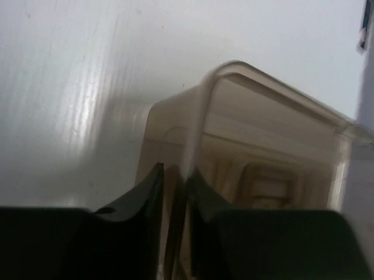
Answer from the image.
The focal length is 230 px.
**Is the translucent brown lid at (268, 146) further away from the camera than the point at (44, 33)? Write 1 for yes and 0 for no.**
1

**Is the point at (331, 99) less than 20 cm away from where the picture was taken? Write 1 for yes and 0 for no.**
0

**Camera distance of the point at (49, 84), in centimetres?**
The camera is 16.2 cm from the point at (49, 84).

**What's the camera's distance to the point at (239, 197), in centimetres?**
The point at (239, 197) sits about 26.4 cm away.

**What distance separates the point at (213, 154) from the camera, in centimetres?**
Maybe 24.3 cm.

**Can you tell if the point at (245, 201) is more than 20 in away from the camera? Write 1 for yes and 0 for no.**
0

